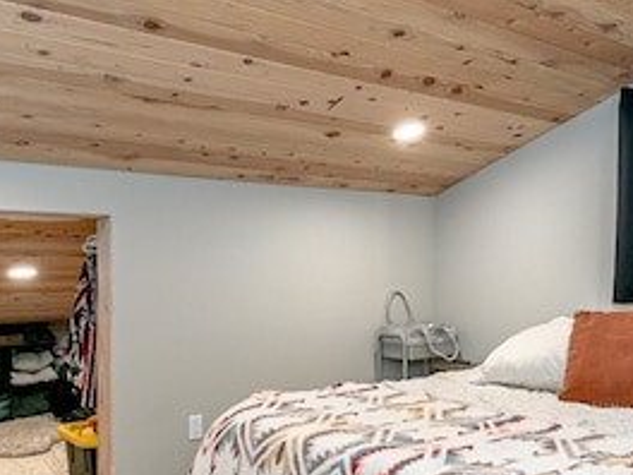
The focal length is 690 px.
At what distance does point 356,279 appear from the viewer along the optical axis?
168 inches

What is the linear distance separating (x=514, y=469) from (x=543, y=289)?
2.26m

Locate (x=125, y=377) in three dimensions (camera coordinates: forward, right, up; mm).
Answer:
(3374, -909, -685)

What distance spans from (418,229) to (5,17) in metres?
2.96

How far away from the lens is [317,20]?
2.46m

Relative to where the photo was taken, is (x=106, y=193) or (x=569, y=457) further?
(x=106, y=193)

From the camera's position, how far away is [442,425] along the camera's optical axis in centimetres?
224

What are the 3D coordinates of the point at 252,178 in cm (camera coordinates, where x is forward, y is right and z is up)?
(382, -33, 31)

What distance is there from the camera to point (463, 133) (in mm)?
3663

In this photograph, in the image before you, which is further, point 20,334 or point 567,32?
point 20,334

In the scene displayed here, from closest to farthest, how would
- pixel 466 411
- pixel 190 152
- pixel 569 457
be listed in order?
pixel 569 457 → pixel 466 411 → pixel 190 152

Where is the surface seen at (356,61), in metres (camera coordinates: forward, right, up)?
(2.76, 0.17, 0.69)

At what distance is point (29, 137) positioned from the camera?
2955mm

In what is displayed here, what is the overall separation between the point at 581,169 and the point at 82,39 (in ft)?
8.53

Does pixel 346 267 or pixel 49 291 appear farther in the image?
pixel 49 291

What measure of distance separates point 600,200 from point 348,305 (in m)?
1.59

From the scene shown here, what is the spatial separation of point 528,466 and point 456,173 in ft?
8.91

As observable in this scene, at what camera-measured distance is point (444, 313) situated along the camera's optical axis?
4551 mm

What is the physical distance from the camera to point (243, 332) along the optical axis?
12.4 feet

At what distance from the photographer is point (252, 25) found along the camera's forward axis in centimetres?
242

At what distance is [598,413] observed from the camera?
246 centimetres

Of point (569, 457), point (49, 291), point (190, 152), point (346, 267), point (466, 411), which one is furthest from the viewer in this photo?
point (49, 291)

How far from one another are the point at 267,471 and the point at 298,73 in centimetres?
151
